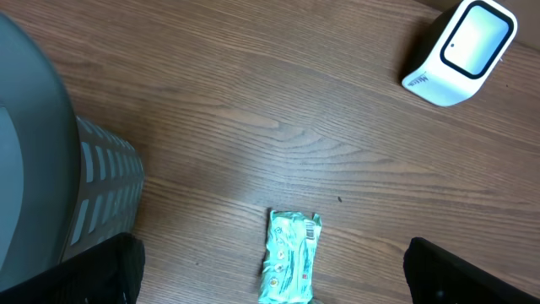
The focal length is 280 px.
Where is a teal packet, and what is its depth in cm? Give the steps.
Position in the image: (293, 229)
Endpoints: (265, 255), (313, 261)
Size in the image = √((313 − 265)² + (261 − 255)²) = 48 px
True size ≈ 6.5 cm
Distance = focal length × true size / size in the image = 280 × 6.5 / 48 = 37.9 cm
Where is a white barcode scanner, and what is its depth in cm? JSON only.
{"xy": [471, 33], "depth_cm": 35.7}
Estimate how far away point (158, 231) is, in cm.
36.7
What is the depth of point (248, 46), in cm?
39.4
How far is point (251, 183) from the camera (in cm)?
38.8
